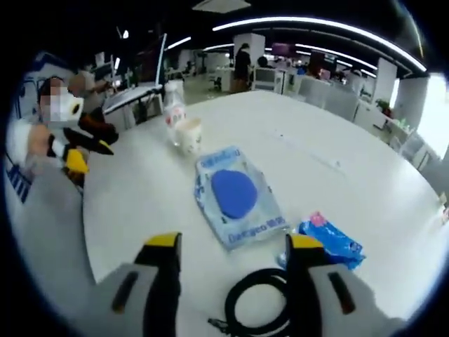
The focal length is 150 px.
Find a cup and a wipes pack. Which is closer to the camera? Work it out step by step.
Cup: at (187, 129), depth ~ 30.6 cm
Wipes pack: at (236, 200), depth ~ 24.5 cm
Compare the depths: 24.5 < 30.6
Closer to the camera: wipes pack
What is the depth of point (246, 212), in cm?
22.8
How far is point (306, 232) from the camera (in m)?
0.18
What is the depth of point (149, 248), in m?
0.08
